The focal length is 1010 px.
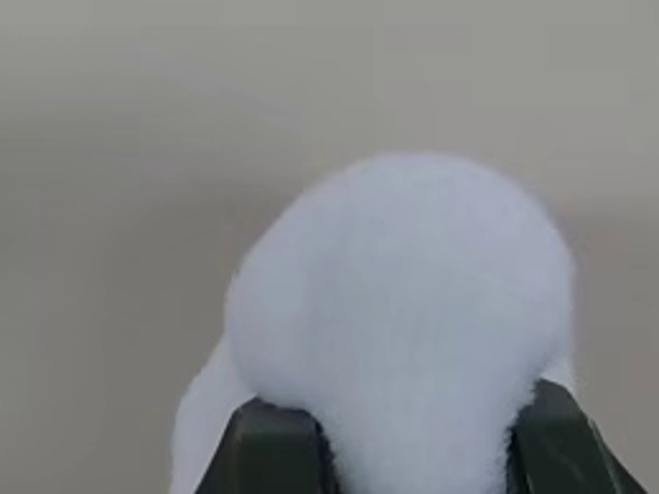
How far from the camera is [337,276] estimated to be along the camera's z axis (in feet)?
0.264

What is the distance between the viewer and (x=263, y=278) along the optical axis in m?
0.085

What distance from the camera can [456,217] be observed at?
0.082 m

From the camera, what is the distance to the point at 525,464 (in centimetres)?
7.0

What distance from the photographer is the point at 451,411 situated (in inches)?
2.87

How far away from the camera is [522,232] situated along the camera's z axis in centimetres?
8.3

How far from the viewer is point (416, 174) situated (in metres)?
0.086

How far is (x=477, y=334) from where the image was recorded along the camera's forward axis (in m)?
0.076

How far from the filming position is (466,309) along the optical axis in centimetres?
7.7
